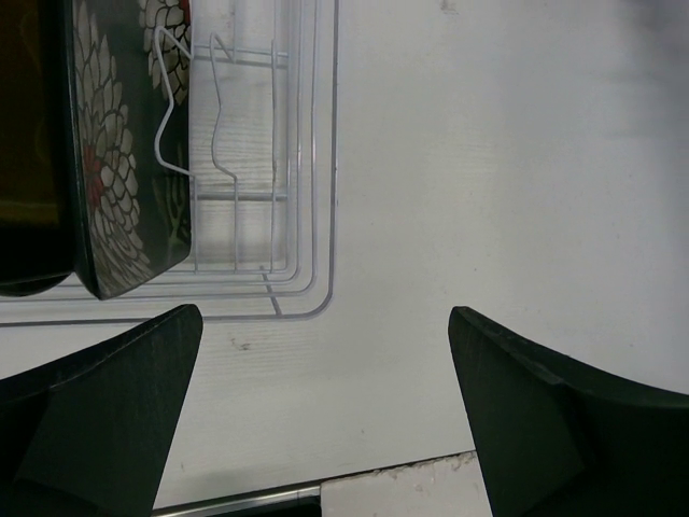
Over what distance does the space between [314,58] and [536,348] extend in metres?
0.327

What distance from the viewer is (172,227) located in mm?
284

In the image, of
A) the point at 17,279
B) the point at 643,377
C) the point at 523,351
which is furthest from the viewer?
the point at 643,377

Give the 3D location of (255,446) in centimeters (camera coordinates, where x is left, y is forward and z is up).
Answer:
(7.6, 37.9, -16.4)

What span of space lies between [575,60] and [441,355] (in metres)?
0.327

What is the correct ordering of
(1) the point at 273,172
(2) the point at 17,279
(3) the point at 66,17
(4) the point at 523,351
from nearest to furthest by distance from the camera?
(4) the point at 523,351, (3) the point at 66,17, (2) the point at 17,279, (1) the point at 273,172

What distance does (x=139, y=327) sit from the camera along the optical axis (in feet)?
0.386

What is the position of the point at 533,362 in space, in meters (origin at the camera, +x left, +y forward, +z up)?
(-0.042, 0.091, -0.021)

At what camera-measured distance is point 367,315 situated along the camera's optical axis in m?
0.393

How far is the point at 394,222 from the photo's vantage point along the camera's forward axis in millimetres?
390

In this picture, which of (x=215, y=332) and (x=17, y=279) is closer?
(x=17, y=279)

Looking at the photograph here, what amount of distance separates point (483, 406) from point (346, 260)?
273mm

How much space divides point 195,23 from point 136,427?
0.324 m

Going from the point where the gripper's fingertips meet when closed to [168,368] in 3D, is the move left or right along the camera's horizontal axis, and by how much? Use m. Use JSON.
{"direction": "left", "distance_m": 0.045}

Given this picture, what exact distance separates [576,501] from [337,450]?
14.02 inches

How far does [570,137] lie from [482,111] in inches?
4.15

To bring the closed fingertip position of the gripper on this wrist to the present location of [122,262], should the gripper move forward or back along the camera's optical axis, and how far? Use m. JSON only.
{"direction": "forward", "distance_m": 0.029}

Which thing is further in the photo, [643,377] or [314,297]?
[643,377]

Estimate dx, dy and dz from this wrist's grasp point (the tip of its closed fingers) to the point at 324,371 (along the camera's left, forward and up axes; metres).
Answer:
(0.009, 0.239, -0.081)

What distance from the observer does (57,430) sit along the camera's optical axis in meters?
0.075

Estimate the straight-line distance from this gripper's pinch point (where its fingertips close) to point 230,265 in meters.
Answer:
0.225

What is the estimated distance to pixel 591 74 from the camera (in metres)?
0.428

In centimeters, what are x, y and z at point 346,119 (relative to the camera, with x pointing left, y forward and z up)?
(-0.5, 36.8, 12.8)

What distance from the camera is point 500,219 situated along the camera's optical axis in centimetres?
41.8

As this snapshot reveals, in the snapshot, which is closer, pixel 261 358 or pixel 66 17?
pixel 66 17

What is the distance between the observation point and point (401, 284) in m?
0.399

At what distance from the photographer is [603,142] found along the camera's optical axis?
1.446ft
